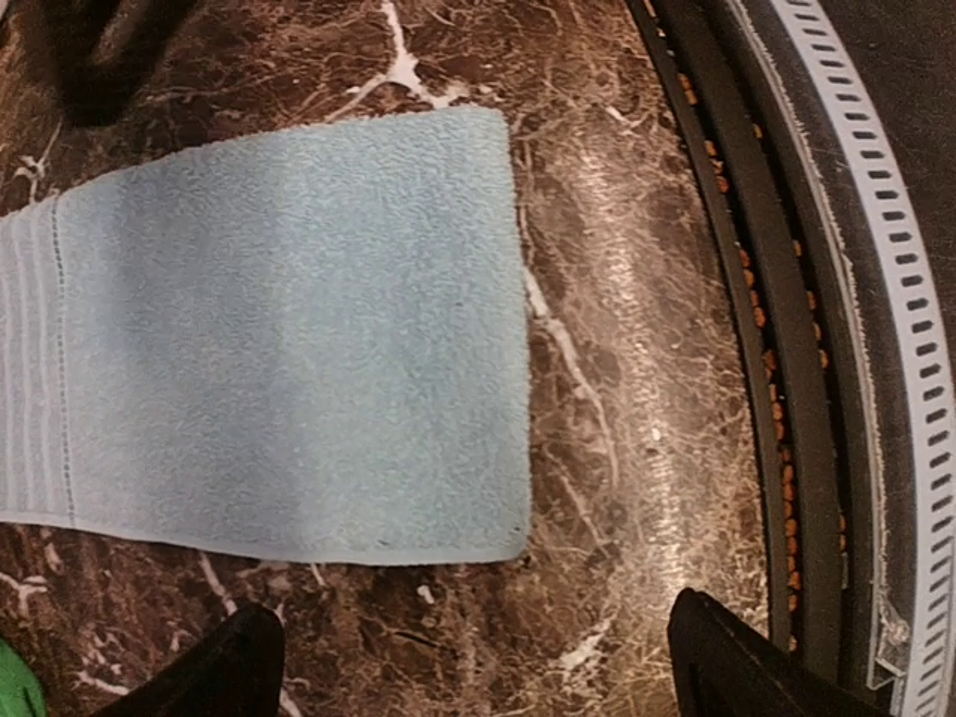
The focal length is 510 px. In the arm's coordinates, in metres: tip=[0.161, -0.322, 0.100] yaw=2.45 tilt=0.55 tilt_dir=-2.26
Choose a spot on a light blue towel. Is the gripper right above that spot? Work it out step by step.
Light blue towel: at (263, 351)
Spot straight below the gripper: (476, 540)
Offset right in the image ≈ -0.077 m
Offset up in the image ≈ 0.068 m
Image right, in the arm's axes = (cos(yaw), sin(yaw)) = (cos(2.45), sin(2.45)) = (-0.770, 0.638)
Image up, in the arm's axes = (-sin(yaw), cos(yaw)) = (-0.638, -0.770)
Move = offset right * image right + offset up * image up = -0.077 * (-0.770, 0.638) + 0.068 * (-0.638, -0.770) = (0.016, -0.101) m
Goal = tip + move = (0.161, -0.322) + (0.016, -0.101) = (0.177, -0.423) m
Distance to move = sqrt(0.016^2 + (-0.101)^2) = 0.102 m
Lined up (within 0.02 m)? 0.102 >= 0.02, so no
